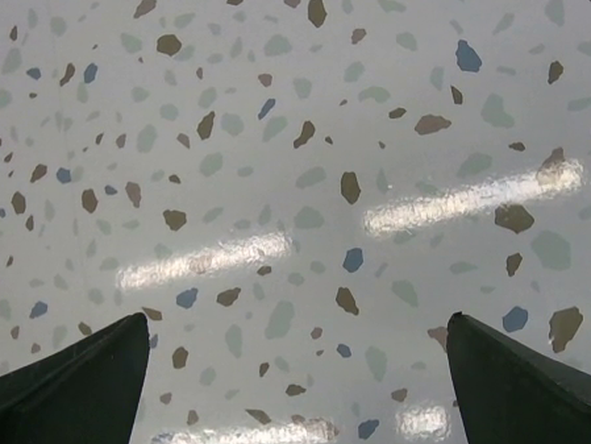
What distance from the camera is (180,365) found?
0.356 meters

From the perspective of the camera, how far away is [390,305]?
312 mm

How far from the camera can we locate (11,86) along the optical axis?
1.431 feet

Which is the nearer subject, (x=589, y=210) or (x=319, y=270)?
(x=589, y=210)

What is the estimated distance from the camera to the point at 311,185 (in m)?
0.338

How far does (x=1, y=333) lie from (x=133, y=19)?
0.883ft

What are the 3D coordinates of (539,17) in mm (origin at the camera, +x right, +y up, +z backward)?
(139, 116, -302)

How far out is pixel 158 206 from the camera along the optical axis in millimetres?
375

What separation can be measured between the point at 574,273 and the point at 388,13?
0.191 metres

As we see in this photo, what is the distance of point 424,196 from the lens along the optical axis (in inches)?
12.31

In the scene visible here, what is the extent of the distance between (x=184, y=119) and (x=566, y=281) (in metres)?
0.268

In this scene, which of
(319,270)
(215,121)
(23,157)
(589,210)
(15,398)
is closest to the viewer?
(15,398)

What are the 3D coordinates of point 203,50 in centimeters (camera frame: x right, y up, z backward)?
(-6.5, 12.0, -37.6)

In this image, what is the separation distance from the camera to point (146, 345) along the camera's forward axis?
0.484 feet

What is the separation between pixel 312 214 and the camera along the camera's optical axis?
13.19 inches

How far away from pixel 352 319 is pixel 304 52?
0.580ft

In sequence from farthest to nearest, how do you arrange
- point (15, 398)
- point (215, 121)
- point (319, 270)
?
point (215, 121), point (319, 270), point (15, 398)

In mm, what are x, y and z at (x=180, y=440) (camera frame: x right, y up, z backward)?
(-80, -152, -350)

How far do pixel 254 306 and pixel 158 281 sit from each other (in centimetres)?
7.7

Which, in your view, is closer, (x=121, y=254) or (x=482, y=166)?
(x=482, y=166)

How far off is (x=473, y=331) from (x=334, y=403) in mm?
212

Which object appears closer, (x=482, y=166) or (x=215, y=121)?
(x=482, y=166)

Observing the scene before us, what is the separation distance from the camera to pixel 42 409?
86 millimetres
